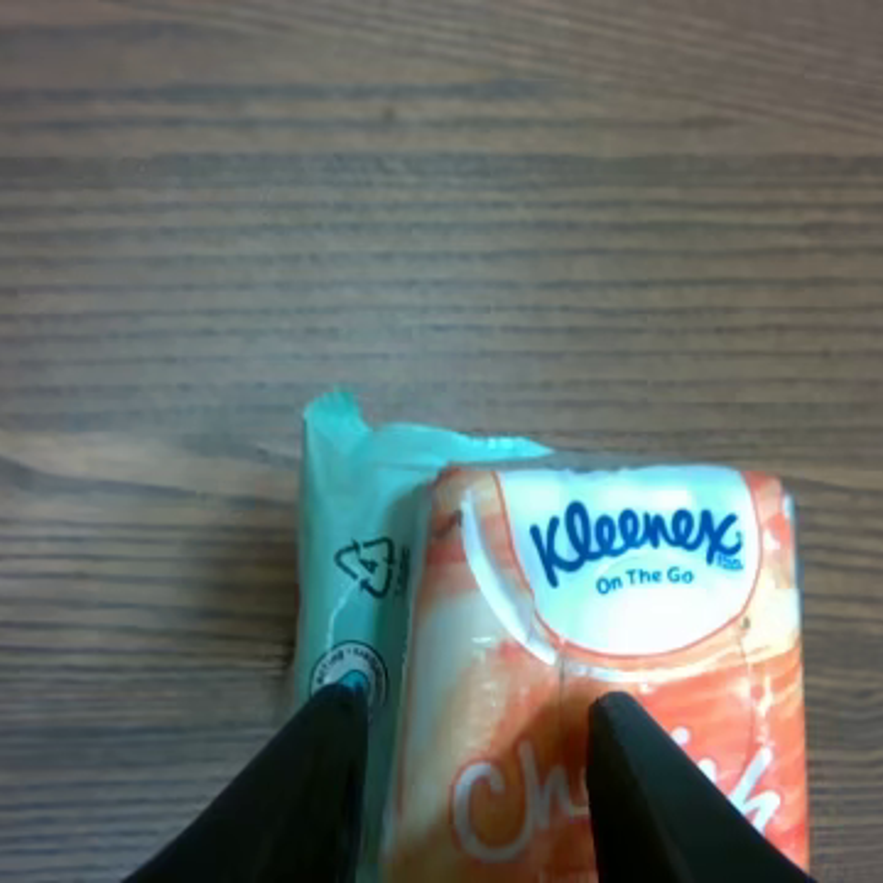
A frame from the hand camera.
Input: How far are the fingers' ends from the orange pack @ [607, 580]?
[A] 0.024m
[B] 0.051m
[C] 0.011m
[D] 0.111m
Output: [A]
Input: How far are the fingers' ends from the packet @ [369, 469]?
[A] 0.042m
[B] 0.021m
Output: [A]
